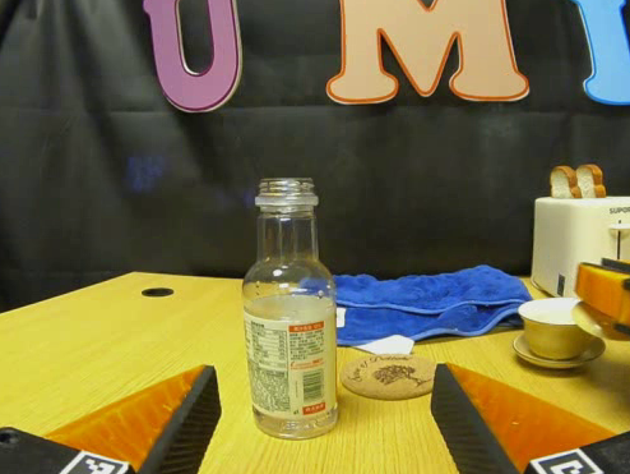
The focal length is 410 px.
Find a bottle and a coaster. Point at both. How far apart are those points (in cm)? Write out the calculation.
Bottle: at (288, 288), depth: about 22.6 cm
Coaster: at (390, 374), depth: about 32.0 cm
Gap in the image plane: about 14.2 cm
Depth gap = 32.0 - 22.6 = 9.4 cm
Distance = sqrt(gap in the image plane^2 + depth gap^2) = sqrt(14.2^2 + 9.4^2) = 17.0 cm
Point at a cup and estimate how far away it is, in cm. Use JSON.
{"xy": [555, 336], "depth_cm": 28.8}
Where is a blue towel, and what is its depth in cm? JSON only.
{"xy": [418, 307], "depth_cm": 45.7}
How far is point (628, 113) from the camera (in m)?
0.593
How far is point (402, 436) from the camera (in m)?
0.231
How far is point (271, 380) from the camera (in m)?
0.225
